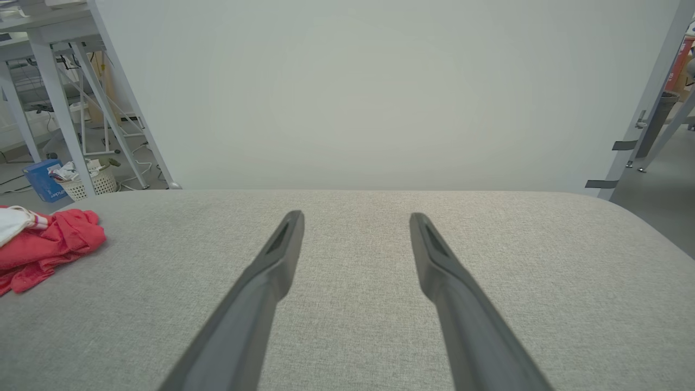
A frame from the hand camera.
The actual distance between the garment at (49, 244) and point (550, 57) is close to 84 centimetres.
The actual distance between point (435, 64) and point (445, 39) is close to 5 centimetres.
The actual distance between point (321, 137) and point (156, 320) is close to 49 centimetres.
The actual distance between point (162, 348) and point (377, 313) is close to 20 centimetres.
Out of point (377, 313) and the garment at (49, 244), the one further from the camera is the garment at (49, 244).
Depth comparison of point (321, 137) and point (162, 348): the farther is point (321, 137).
